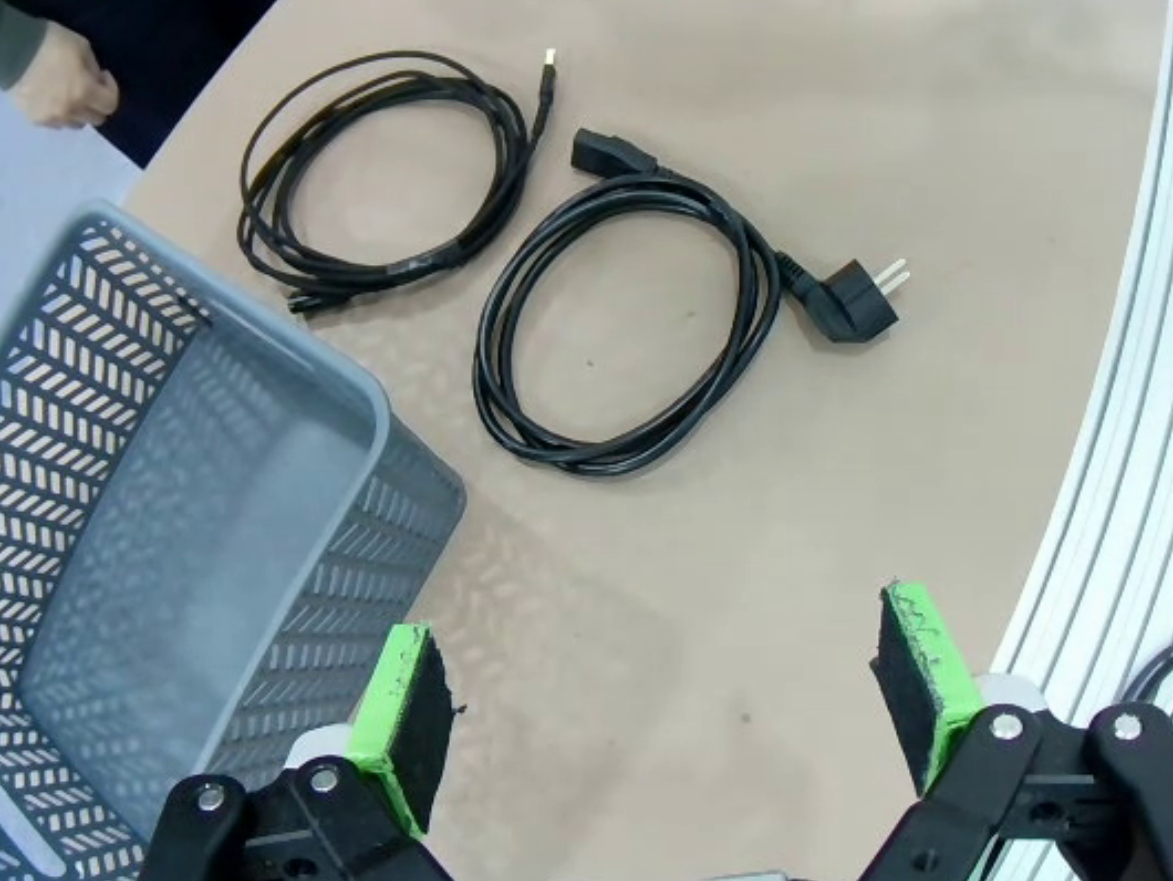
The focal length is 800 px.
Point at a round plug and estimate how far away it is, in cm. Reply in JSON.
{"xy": [848, 304], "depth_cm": 36.9}
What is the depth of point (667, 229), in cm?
41.8
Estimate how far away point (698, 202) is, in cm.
40.7
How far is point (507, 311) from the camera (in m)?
0.40
